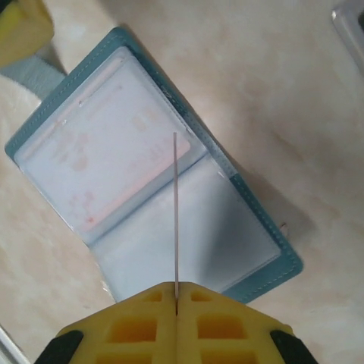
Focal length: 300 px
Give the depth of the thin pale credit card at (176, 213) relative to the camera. Depth: 16.2 cm.
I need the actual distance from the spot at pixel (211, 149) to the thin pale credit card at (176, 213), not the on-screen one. My estimate is 3.9 cm.
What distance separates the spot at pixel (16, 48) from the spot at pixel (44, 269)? Roughly 15.4 cm in a straight line.
